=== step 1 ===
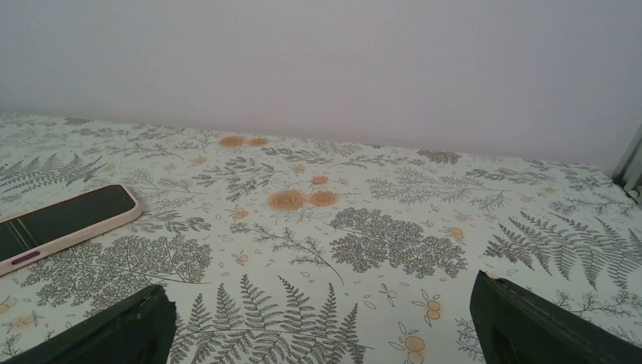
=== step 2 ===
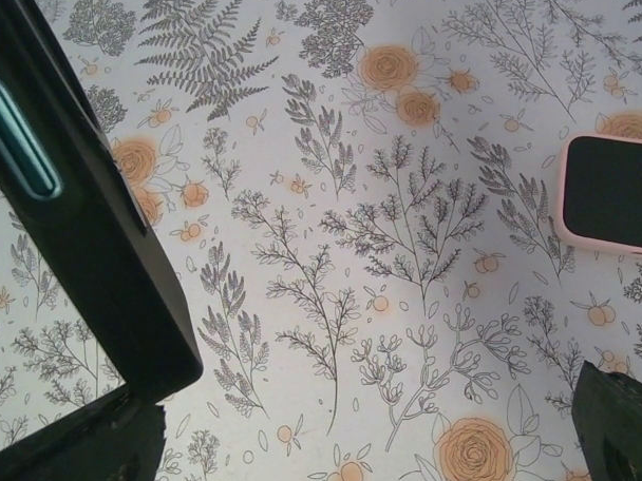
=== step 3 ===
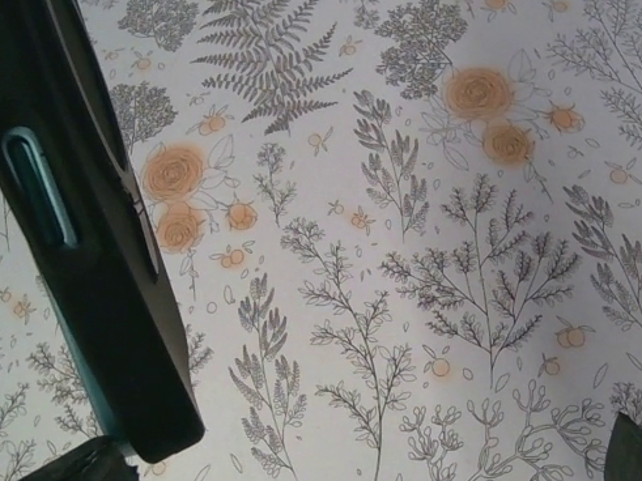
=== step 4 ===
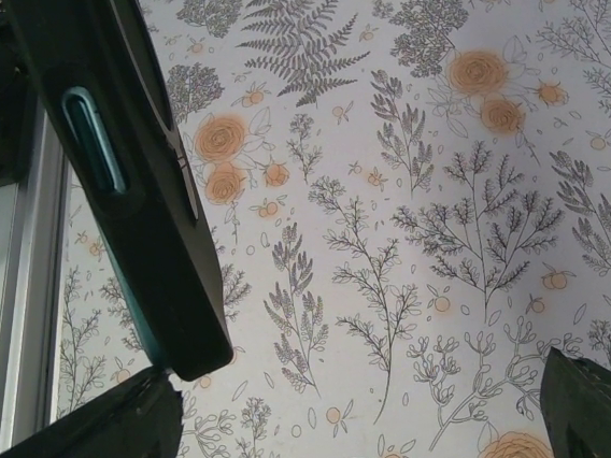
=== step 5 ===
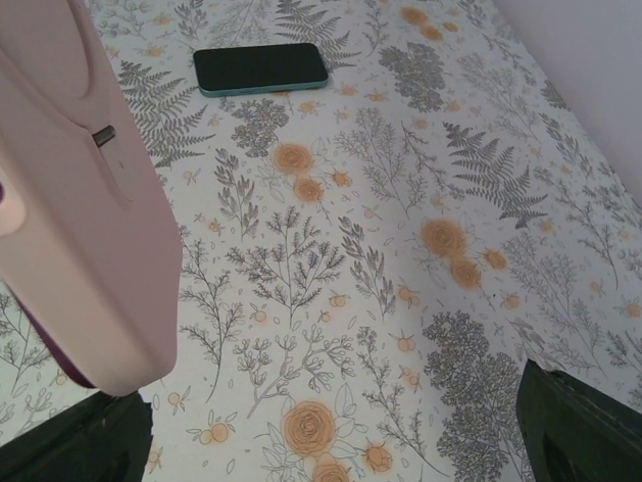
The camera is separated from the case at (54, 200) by 7 cm.
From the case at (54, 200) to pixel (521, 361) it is 40 cm.
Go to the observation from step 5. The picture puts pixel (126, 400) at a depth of 9 cm.
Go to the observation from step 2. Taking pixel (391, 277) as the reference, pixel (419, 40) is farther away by 6 cm.
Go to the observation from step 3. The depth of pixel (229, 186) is 35 cm.
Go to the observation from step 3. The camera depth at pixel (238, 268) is 32 cm.
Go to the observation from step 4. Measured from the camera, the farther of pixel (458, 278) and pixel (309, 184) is pixel (309, 184).
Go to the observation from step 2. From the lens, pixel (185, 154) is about 33 cm away.
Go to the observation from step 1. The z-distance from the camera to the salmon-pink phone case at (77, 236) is 30 cm.
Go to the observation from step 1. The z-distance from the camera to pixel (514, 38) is 37 cm.
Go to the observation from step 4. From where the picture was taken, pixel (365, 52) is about 35 cm away.
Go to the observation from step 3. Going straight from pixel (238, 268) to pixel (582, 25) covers 27 cm.
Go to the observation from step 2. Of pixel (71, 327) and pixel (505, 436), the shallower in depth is pixel (505, 436).
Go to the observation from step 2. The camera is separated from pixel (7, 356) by 30 cm.
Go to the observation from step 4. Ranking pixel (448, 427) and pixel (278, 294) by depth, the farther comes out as pixel (278, 294).
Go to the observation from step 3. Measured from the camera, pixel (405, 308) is 29 cm away.
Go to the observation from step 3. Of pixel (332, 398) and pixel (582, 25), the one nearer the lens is pixel (332, 398).
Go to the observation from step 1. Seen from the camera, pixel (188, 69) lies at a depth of 49 cm.
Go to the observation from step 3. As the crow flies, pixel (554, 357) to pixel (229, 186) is 21 cm.
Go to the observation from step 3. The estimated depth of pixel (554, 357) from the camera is 27 cm.
